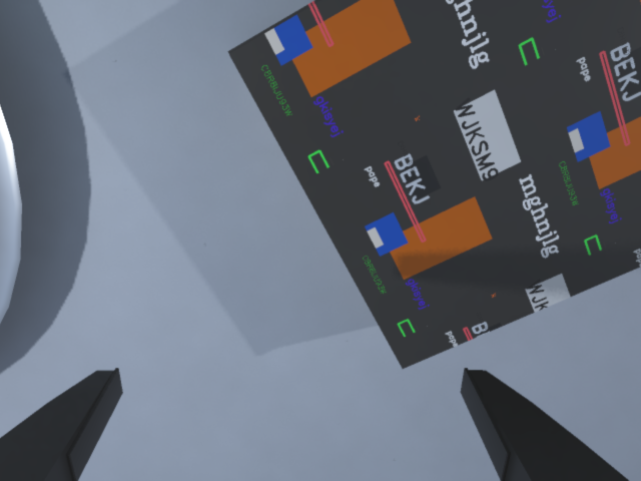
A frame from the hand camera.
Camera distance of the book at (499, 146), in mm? ~161 mm.
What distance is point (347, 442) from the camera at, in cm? ~24.8 cm.
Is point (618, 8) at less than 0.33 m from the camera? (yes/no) Yes.
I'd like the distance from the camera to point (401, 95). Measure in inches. ~6.1 in.
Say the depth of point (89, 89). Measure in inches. ~7.1 in.
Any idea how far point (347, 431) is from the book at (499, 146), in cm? ~16.1 cm.
